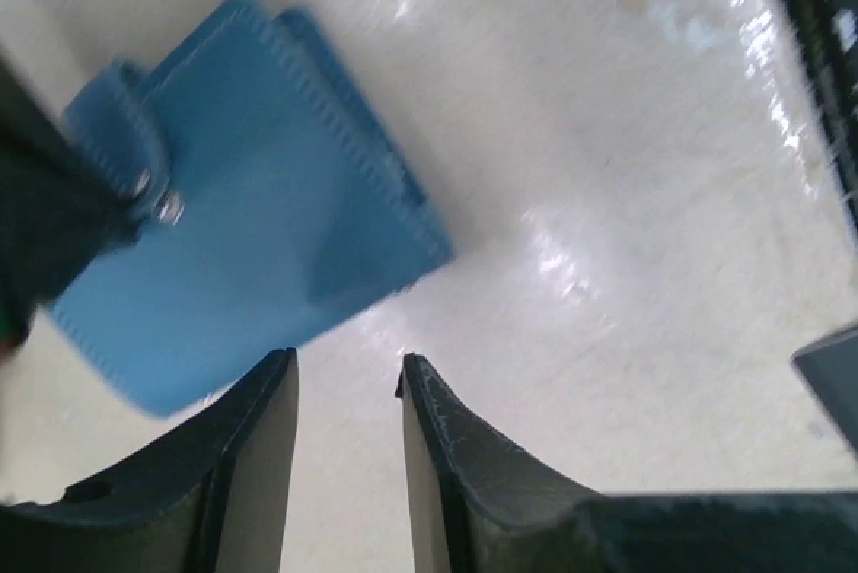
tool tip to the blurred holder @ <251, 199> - 5 cm
